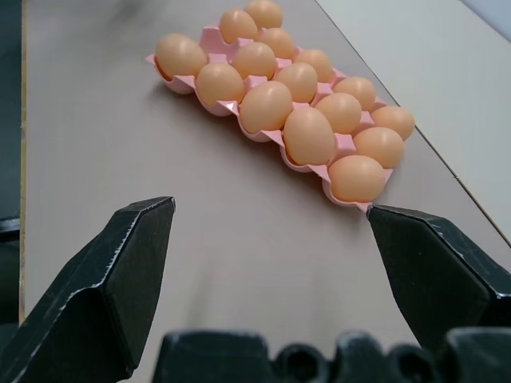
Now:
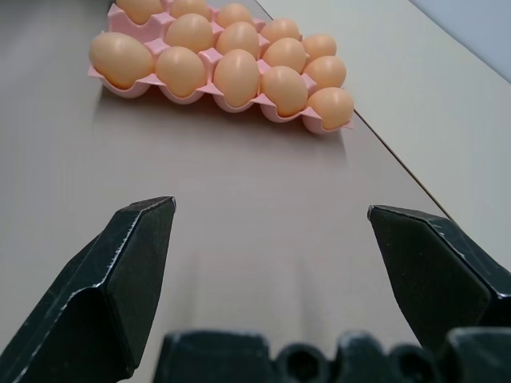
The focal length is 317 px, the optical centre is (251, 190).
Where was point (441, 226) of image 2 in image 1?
on the gripper
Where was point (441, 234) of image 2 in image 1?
on the gripper
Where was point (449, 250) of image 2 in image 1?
on the gripper
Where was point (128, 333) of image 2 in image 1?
on the gripper
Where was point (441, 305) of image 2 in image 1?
on the gripper
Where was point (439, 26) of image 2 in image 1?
out of view
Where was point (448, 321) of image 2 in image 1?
on the gripper
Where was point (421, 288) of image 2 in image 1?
on the gripper
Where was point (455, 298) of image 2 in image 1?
on the gripper
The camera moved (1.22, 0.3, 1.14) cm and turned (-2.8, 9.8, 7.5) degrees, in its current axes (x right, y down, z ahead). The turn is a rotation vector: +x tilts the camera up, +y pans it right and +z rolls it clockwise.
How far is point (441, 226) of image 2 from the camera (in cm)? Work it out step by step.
In image 1: it moves with the camera, so can't triangulate
Estimated depth ≈ 7.1 cm
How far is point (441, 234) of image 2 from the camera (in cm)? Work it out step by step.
In image 1: it moves with the camera, so can't triangulate
Estimated depth ≈ 6.9 cm
